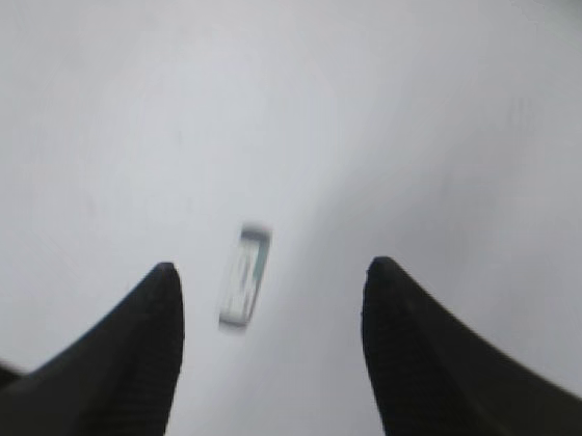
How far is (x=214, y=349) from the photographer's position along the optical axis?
284mm

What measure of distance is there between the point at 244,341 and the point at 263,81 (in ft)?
0.464

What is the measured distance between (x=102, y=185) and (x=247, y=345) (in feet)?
0.384

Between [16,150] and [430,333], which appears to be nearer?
[430,333]

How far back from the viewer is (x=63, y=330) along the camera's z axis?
0.919 feet

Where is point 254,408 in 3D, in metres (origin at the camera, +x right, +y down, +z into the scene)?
(-0.021, 0.106, 0.290)

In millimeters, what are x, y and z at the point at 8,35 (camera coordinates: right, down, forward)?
(-146, -94, 259)

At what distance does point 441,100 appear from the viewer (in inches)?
10.63

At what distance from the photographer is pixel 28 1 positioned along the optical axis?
0.257 meters

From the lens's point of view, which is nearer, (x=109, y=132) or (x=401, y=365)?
(x=401, y=365)

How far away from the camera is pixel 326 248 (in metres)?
0.278

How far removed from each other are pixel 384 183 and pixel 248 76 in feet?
0.301

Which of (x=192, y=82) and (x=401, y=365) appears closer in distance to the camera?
(x=401, y=365)

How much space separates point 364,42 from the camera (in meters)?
0.265

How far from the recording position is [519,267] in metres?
0.282

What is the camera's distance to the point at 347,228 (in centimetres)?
27.7

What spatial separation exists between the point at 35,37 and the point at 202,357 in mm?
191

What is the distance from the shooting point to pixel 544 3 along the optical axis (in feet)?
0.874

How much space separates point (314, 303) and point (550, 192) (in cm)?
14.0

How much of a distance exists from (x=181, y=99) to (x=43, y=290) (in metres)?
0.127

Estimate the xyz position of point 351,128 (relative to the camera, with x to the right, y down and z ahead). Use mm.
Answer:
(32, -48, 270)
